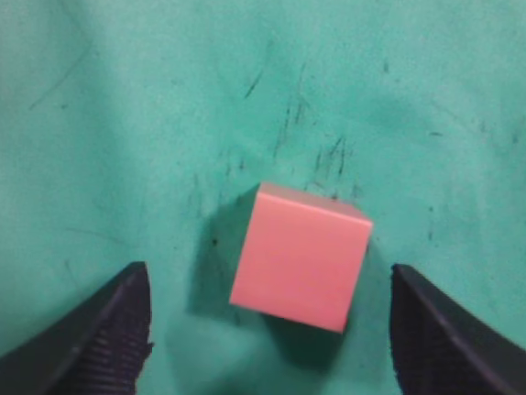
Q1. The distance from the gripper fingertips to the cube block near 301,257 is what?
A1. Approximately 1.0 cm

